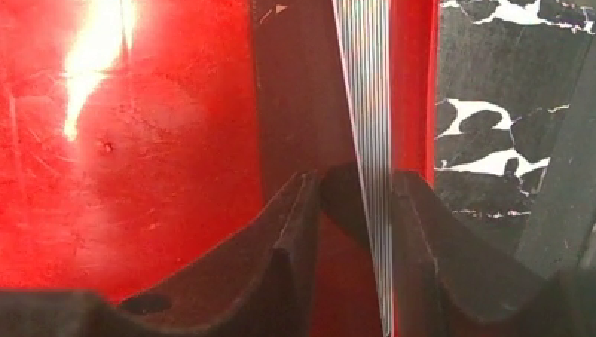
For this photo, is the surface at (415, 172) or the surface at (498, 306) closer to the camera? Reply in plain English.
For the surface at (415, 172) versus the surface at (498, 306), closer to the camera is the surface at (498, 306).
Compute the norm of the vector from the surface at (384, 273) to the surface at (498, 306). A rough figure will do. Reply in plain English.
The 3D distance between the surface at (384, 273) and the surface at (498, 306) comes to 7cm.
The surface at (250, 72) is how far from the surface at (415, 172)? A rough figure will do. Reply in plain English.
The estimated distance from the surface at (250, 72) to the surface at (415, 172) is 6cm.
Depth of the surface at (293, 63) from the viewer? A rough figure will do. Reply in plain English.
The range from the camera to the surface at (293, 63) is 16cm.
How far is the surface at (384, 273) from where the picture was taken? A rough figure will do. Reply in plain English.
The surface at (384, 273) appears at a camera distance of 14cm.
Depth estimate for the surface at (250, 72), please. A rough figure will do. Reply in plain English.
The surface at (250, 72) sits 17cm from the camera.
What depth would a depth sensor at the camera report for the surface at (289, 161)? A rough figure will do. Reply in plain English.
From the viewpoint of this photo, the surface at (289, 161) is 17cm away.
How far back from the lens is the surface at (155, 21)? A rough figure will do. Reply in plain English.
The range from the camera to the surface at (155, 21) is 17cm.
